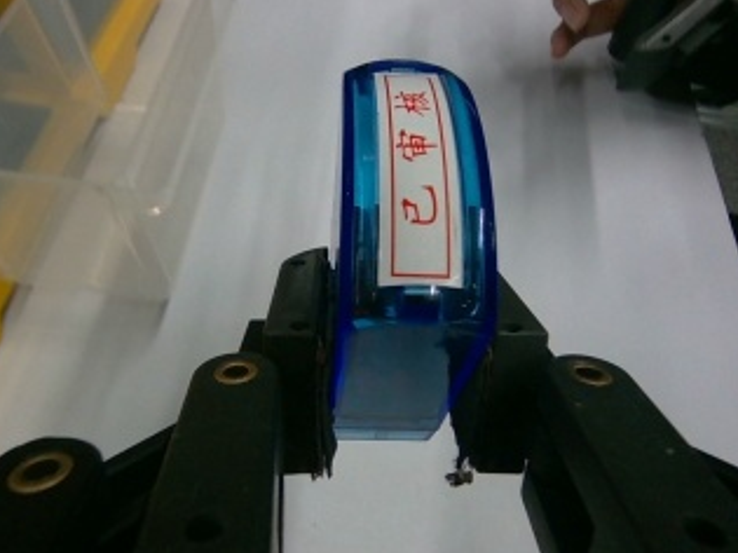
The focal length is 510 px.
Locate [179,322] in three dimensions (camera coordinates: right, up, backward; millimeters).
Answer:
(-90, -22, -234)

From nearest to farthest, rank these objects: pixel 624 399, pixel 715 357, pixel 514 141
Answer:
pixel 624 399
pixel 715 357
pixel 514 141

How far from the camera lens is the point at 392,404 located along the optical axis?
0.285ft

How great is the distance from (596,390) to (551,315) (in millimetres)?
193

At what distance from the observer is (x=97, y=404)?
0.695 feet

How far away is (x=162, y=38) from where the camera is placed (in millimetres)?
329

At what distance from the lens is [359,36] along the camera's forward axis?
13.69 inches

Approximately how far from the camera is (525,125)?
0.32 metres

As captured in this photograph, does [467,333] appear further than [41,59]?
No

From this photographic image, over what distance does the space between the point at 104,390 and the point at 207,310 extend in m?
0.06

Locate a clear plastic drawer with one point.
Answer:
(59, 148)

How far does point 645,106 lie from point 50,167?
0.35m

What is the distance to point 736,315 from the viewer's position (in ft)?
0.87

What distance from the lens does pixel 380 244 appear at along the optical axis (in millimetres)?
68

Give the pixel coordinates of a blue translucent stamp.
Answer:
(406, 244)

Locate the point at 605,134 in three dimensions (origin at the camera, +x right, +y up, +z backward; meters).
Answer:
(0.144, 0.087, -0.320)

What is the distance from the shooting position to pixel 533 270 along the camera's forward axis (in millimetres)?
267

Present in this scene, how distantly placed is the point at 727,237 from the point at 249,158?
26.8 cm

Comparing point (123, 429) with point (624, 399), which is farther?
point (123, 429)
